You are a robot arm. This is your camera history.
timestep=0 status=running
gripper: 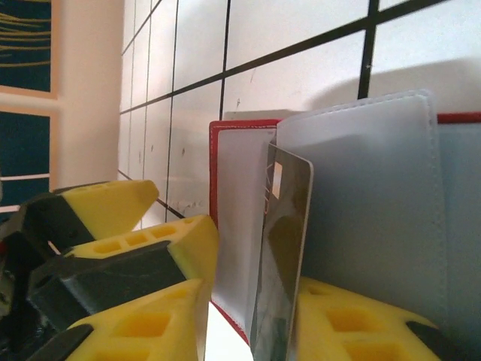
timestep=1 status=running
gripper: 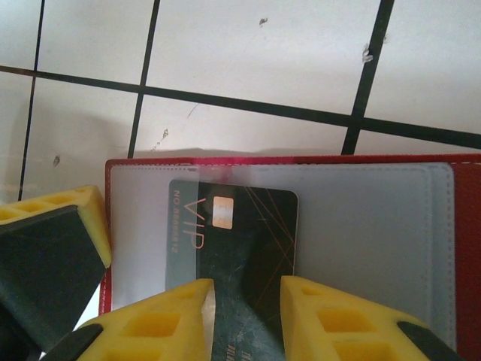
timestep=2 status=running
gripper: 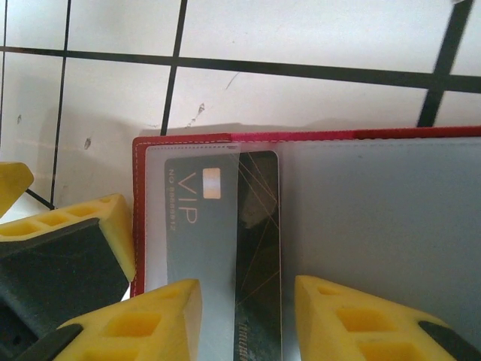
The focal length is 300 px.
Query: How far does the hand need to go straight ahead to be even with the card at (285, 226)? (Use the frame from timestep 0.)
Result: 0.9 cm
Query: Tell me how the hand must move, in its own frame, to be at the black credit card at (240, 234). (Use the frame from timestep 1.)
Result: left by 0.2 cm, then up by 0.8 cm, then forward by 2.0 cm
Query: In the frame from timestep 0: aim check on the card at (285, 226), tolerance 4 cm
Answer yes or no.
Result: yes
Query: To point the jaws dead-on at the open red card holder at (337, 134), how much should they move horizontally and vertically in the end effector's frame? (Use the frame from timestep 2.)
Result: right by 2.7 cm, then up by 4.6 cm
